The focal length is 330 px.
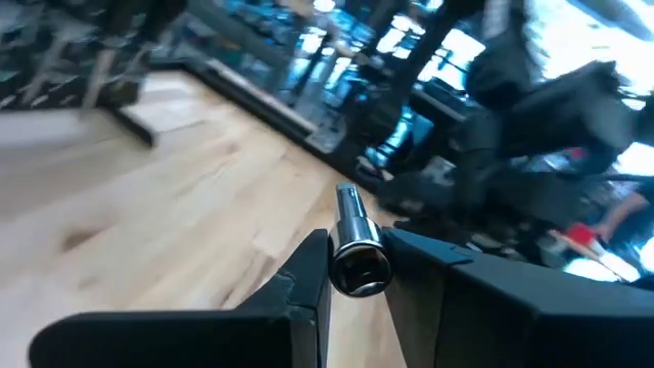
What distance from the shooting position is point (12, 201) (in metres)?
0.247

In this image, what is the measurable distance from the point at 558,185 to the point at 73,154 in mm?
426

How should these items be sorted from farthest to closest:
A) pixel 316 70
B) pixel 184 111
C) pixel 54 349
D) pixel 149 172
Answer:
pixel 316 70
pixel 184 111
pixel 149 172
pixel 54 349

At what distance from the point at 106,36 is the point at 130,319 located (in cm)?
33.9

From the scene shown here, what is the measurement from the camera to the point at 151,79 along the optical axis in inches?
21.16

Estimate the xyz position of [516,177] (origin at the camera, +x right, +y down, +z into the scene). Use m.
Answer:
(0.154, -0.008, 0.271)

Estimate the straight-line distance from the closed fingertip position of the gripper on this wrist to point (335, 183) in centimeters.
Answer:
49.0

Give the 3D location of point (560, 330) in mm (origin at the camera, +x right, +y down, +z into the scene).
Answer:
(25, 16, 35)

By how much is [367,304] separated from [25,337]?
11.37 inches

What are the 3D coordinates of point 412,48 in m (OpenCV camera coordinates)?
(0.138, -0.231, 0.549)

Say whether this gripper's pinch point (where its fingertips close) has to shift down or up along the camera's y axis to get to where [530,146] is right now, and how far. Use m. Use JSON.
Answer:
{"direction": "up", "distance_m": 0.054}

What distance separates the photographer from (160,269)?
0.269 meters

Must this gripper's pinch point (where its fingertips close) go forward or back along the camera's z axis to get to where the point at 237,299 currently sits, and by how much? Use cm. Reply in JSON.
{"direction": "forward", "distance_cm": 17.6}

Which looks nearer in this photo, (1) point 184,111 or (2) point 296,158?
(1) point 184,111

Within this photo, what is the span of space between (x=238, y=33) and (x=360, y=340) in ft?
7.397

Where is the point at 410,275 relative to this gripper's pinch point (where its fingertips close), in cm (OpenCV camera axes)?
(0.9, 0.2, -3.1)

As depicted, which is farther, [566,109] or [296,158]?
[296,158]

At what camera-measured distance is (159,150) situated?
0.395 meters

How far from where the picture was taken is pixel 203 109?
551mm

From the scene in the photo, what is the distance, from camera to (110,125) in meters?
0.383

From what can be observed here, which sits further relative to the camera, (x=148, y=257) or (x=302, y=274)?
(x=148, y=257)

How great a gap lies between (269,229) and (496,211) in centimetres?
24.0

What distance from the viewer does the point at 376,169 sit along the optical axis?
2.179 ft

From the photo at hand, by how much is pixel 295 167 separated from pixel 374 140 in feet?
0.542

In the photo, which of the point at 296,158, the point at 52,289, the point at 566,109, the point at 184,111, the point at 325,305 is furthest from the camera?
the point at 296,158

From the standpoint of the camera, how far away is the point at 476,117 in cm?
32.1

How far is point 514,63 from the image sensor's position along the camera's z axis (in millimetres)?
321
